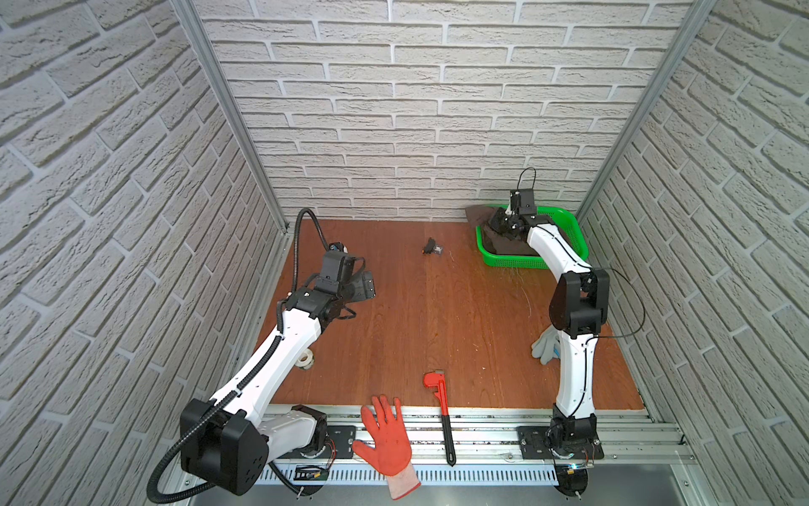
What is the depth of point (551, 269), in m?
0.693
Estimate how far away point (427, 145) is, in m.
1.021
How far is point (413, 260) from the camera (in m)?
1.136
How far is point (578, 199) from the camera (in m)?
1.184
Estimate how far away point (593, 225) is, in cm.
117.5
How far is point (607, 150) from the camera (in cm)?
103.5
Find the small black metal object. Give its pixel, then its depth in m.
(431, 247), 1.147 m
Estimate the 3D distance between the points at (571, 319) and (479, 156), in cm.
65.4
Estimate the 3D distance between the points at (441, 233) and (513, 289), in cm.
35.7
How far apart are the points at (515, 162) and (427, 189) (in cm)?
33.0
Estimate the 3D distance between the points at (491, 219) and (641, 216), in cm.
44.6
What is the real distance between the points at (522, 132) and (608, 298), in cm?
61.7
